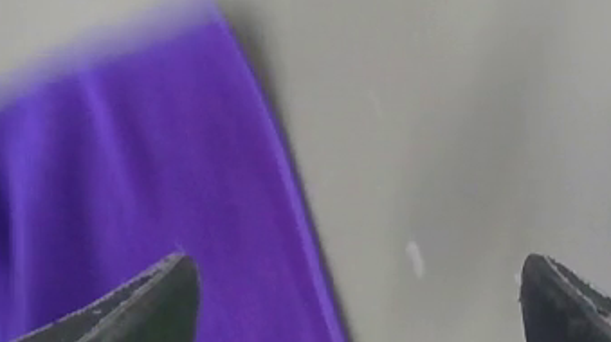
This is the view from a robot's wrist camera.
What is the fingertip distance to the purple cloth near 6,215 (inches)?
8.1 in
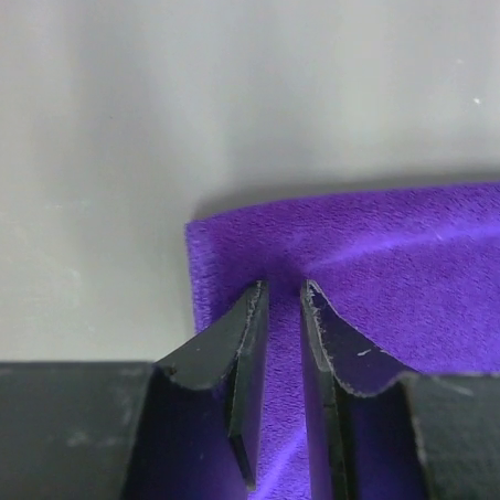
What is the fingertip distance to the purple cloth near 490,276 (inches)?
3.4 in
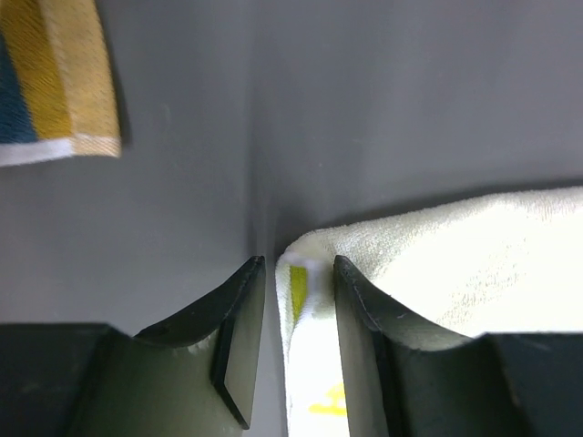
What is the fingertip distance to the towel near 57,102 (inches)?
4.0 in
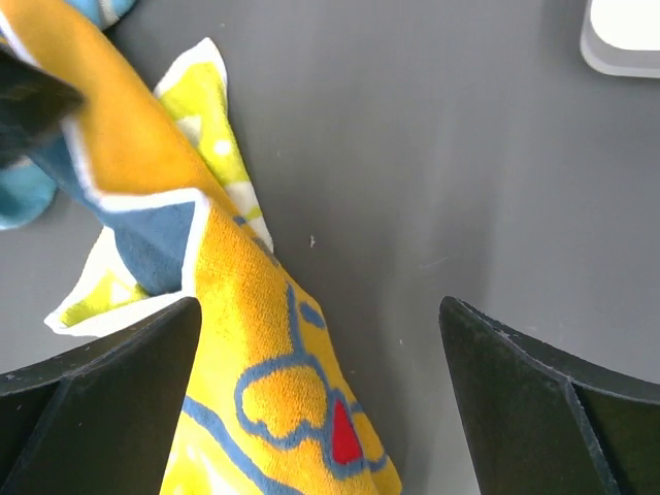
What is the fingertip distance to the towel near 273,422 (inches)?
2.4 in
